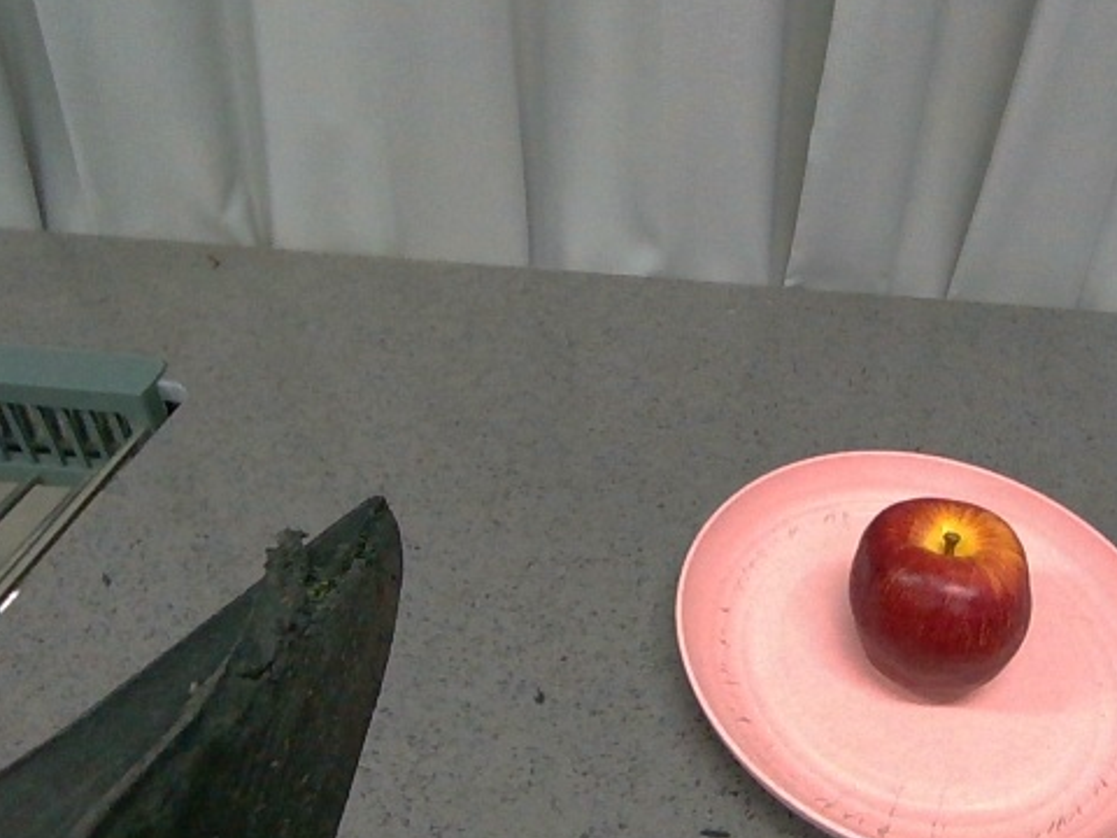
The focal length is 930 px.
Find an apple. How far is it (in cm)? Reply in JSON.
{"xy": [938, 576], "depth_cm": 37.8}
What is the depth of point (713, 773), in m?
0.381
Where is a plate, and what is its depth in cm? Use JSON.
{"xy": [1027, 776], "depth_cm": 38.2}
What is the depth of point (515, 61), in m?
0.661
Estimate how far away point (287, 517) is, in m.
0.497
